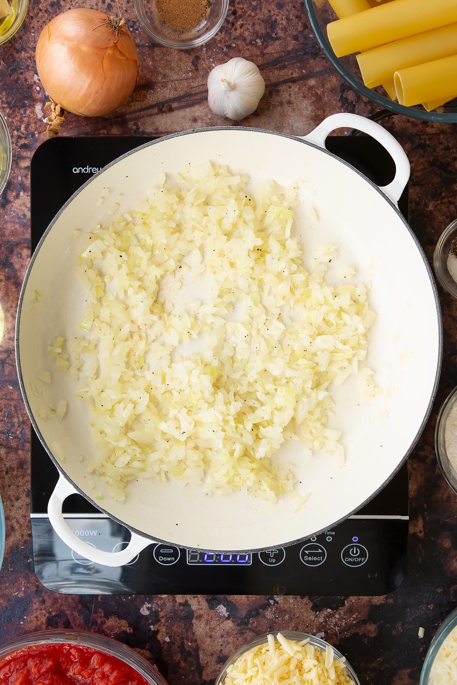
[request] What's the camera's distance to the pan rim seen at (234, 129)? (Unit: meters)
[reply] 0.481 m.
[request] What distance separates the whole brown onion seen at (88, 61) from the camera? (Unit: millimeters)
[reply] 475 mm.
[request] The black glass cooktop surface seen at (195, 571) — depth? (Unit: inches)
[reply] 20.3 in.
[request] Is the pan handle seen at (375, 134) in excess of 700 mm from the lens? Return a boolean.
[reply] False
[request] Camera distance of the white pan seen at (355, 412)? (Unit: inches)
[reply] 20.4 in.
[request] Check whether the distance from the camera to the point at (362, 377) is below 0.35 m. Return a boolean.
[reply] False
